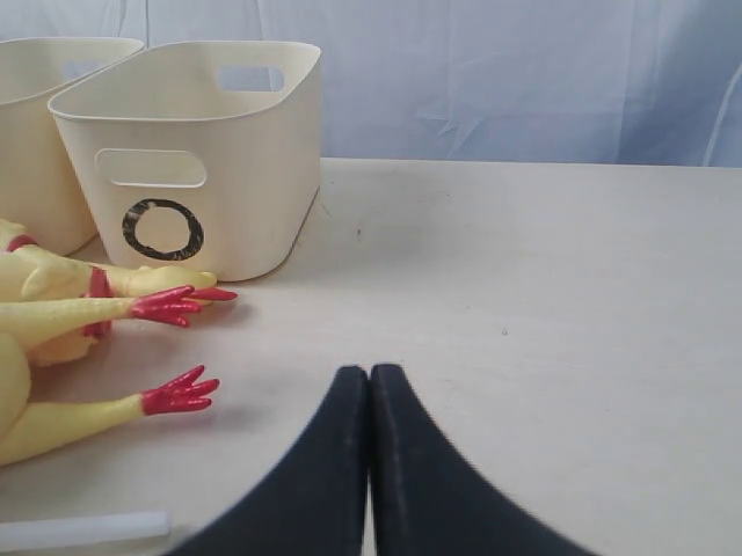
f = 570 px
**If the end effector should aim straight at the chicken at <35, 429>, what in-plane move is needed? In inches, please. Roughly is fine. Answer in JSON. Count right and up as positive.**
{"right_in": -8, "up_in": -6}

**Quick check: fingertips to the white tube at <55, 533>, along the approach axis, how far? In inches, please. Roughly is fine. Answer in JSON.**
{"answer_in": 4}

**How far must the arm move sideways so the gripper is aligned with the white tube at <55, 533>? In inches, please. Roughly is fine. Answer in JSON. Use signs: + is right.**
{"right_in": -6}

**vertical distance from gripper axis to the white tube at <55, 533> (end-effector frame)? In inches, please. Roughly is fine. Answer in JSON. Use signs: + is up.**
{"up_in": -6}

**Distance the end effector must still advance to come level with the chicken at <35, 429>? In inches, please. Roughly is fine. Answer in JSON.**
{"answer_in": 7}

